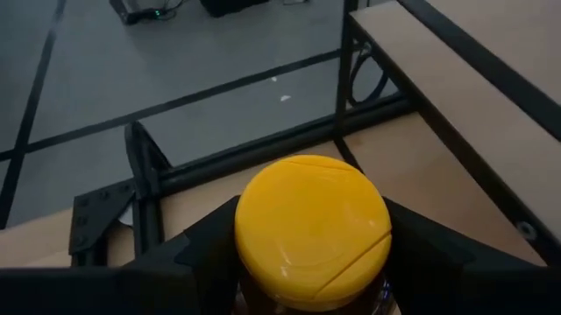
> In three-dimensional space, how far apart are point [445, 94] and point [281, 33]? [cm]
189.6 centimetres
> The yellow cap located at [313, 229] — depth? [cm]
7.8 centimetres
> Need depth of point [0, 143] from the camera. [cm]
155.6 centimetres
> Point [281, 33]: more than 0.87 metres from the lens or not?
yes
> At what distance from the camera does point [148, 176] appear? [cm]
28.3 centimetres
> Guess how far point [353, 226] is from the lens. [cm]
7.8 centimetres
